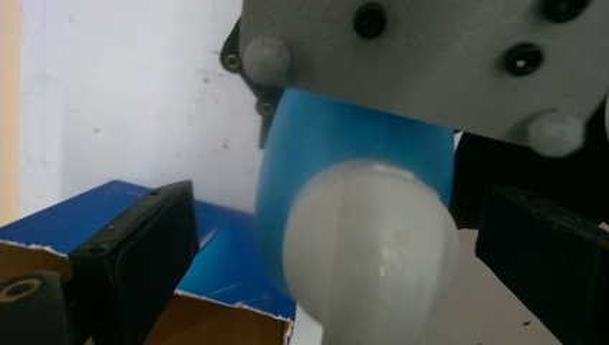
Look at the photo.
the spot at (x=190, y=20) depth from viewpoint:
33 cm
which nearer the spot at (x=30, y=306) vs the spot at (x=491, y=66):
The spot at (x=491, y=66)
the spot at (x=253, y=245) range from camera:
32 cm
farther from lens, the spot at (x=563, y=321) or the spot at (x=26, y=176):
The spot at (x=26, y=176)
